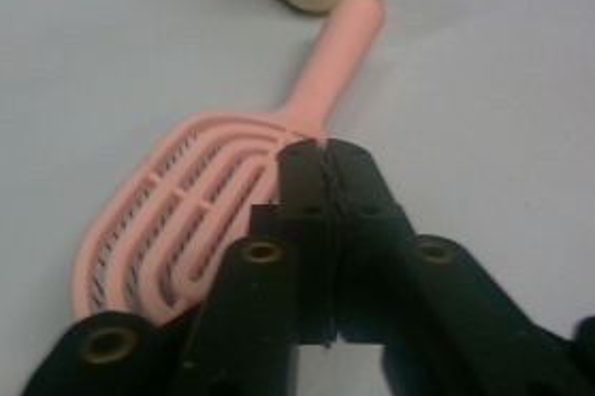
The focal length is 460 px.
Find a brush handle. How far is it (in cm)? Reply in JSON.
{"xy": [355, 22], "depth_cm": 24.1}
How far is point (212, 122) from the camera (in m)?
0.18
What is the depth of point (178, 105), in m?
0.24
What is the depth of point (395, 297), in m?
0.07
